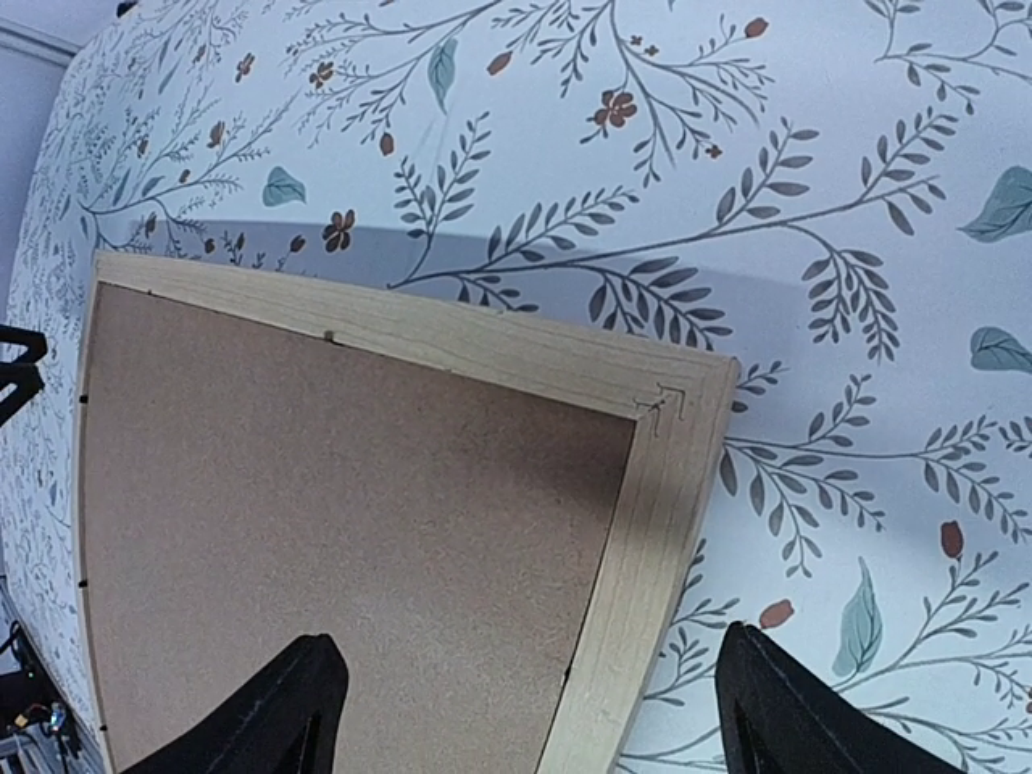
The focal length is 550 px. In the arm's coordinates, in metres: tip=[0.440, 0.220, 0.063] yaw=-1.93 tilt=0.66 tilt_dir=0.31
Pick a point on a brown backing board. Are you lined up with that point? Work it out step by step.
Brown backing board: at (284, 484)
Where the gripper would land if lowered straight down: (582, 614)
Error right in the picture ≈ -0.106 m
Error up in the picture ≈ 0.025 m
Picture right, in the arm's axes = (cos(yaw), sin(yaw)) = (cos(-1.93), sin(-1.93)) = (-0.352, -0.936)
Picture up, in the arm's axes = (-sin(yaw), cos(yaw)) = (0.936, -0.352)
Move = error right × picture right + error up × picture up = -0.106 × (-0.352, -0.936) + 0.025 × (0.936, -0.352) = (0.061, 0.090) m
New position = tip + move = (0.440, 0.220) + (0.061, 0.090) = (0.501, 0.310) m
Distance to move = √(0.061² + 0.090²) = 0.109 m
Lined up (within 0.02 m)? 0.109 ≥ 0.02, so no
